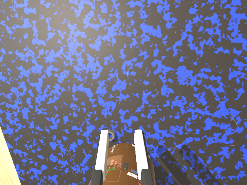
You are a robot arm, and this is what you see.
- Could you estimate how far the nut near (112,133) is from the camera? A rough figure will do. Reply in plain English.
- Approximately 8 inches.
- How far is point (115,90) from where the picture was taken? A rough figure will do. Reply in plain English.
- I'd say 8 inches.
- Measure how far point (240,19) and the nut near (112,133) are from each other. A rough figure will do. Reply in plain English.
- Around 8 inches, point to point.
